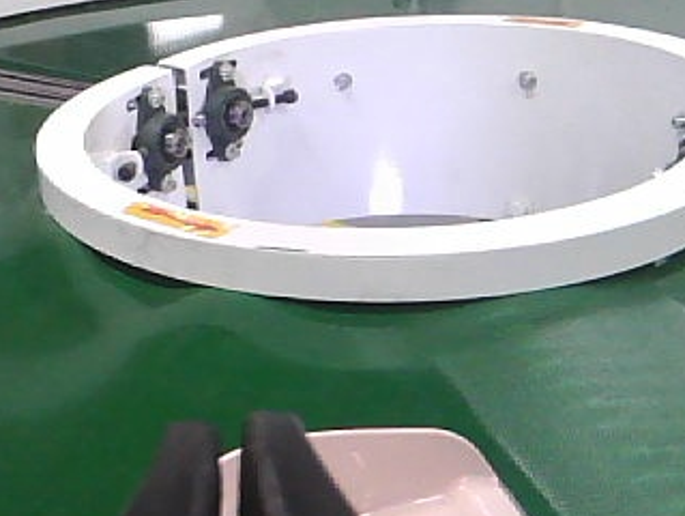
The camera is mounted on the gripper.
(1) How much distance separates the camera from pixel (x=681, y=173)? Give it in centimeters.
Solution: 72.9cm.
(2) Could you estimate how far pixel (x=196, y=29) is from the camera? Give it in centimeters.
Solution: Close to 139.8cm.
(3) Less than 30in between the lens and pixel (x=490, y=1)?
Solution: No
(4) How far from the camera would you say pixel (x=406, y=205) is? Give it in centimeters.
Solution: It's about 122.3cm away.
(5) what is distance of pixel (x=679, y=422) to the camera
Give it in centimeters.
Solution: Approximately 54.0cm.
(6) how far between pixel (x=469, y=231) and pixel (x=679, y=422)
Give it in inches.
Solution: Just about 6.8in.
